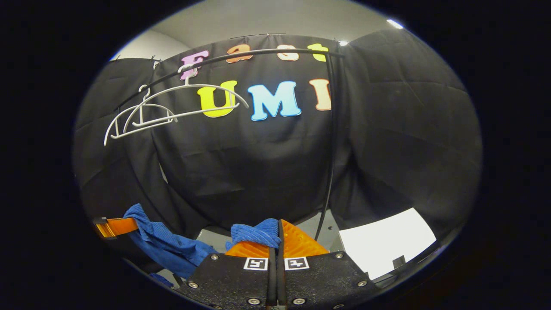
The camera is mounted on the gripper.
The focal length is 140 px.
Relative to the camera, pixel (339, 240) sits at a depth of 443 millimetres.
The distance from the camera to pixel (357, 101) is 864 millimetres.
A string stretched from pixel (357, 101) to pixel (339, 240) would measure 1062 millimetres.
